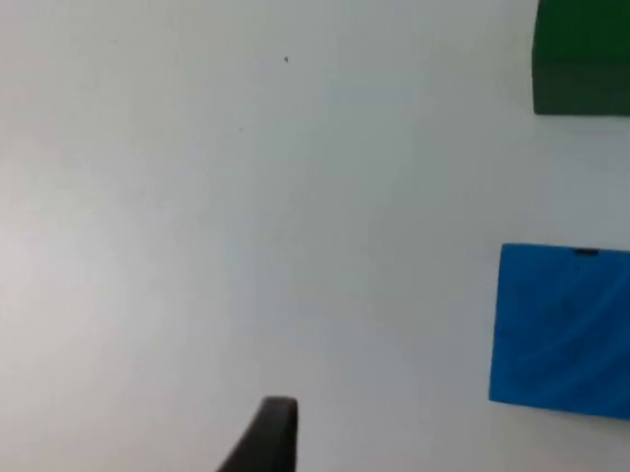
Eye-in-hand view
shallower of the spot at (276, 388) and the blue cube	The blue cube
depth at the spot at (141, 60)	35.2 centimetres
